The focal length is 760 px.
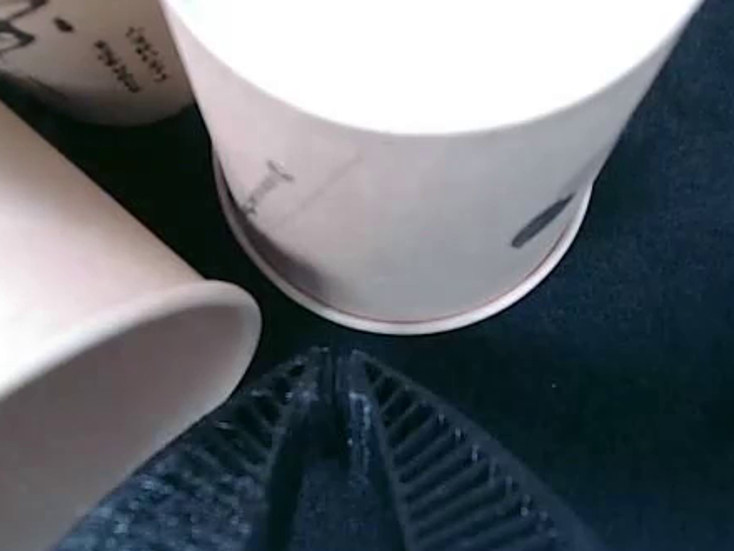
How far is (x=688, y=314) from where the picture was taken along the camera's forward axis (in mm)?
151

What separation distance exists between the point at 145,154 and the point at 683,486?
0.126m

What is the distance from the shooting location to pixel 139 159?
0.157 m

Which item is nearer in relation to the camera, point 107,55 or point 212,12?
point 212,12

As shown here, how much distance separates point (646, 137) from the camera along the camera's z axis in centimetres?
15.6

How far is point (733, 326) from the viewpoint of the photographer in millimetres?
150

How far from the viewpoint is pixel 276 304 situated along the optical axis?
15.3cm

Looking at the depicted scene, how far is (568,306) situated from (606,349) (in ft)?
0.037

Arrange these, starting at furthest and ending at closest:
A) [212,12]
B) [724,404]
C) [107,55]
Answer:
[724,404], [107,55], [212,12]

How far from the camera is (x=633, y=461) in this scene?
0.147 metres

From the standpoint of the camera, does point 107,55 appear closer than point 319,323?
Yes

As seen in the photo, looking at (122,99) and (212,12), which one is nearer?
(212,12)

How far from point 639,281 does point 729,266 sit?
0.73 inches

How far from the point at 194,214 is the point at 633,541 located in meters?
0.108

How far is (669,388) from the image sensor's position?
14.9cm

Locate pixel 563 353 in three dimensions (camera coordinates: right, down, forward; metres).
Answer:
(0.039, 0.015, 0.150)

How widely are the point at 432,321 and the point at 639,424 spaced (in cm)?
4.5

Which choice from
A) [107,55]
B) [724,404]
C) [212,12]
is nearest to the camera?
[212,12]

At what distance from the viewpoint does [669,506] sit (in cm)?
14.6

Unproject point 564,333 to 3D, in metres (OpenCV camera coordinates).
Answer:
(0.039, 0.011, 0.151)

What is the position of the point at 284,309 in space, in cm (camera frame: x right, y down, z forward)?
(-1.7, 0.7, 15.3)

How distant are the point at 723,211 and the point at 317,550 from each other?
0.345 ft

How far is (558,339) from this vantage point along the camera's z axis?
0.150 metres
